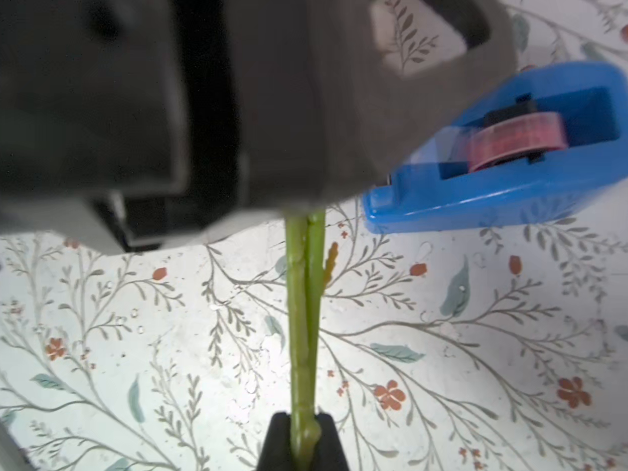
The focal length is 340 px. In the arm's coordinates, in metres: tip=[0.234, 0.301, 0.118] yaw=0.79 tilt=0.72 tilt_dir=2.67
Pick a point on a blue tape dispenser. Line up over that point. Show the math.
Blue tape dispenser: pixel (548, 139)
Spot straight below the gripper: (351, 378)
Gap right in the picture ≈ 0.092 m
Gap up in the picture ≈ 0.098 m
Picture right, in the arm's axes = (cos(yaw), sin(yaw)) = (cos(0.79), sin(0.79)) = (0.704, 0.710)
Picture up, in the arm's axes = (-sin(yaw), cos(yaw)) = (-0.710, 0.704)
Move = gap right * picture right + gap up * picture up = 0.092 * (0.704, 0.710) + 0.098 * (-0.710, 0.704) = (-0.005, 0.134) m
Goal = tip + move = (0.234, 0.301) + (-0.005, 0.134) = (0.229, 0.435) m
Length of the move = sqrt((-0.005)^2 + 0.134^2) = 0.134 m
Already lined up (within 0.02 m)? 0.134 >= 0.02, so no
